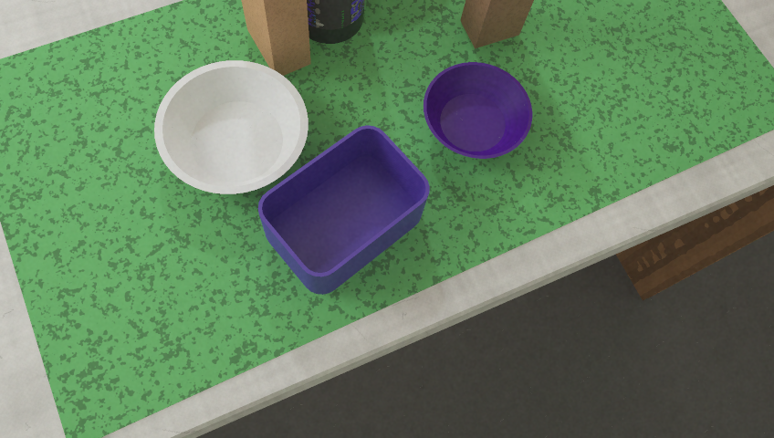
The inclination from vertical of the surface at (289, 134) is 31 deg.
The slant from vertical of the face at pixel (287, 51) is 0 deg.
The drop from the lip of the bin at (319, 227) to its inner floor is 0.035 meters.
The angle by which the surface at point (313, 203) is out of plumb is 90 deg.
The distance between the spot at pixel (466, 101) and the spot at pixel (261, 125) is 0.130 meters.
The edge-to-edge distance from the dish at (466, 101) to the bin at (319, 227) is 0.029 meters.
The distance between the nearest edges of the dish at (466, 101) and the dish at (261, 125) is 0.069 meters.
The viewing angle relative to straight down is 21 deg.
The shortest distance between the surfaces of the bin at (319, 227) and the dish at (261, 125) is 0.009 meters.
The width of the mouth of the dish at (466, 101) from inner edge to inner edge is 0.063 meters.
